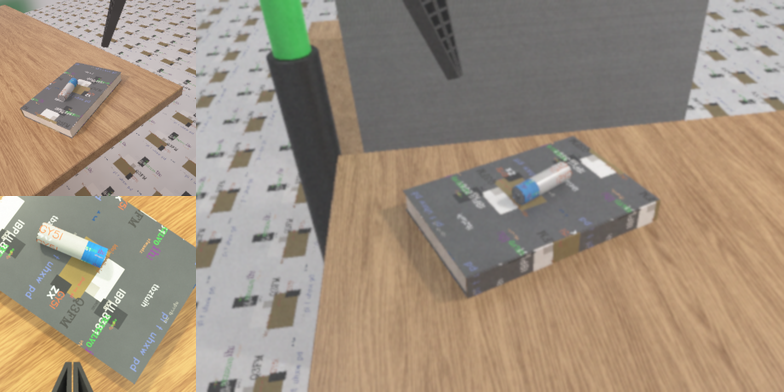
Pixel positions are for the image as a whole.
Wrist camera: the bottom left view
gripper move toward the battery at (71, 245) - Left: 0.0 inches, up: 2.3 inches and forward: 4.8 inches.
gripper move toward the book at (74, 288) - Right: 0.1 inches, up: 0.5 inches and forward: 5.0 inches.
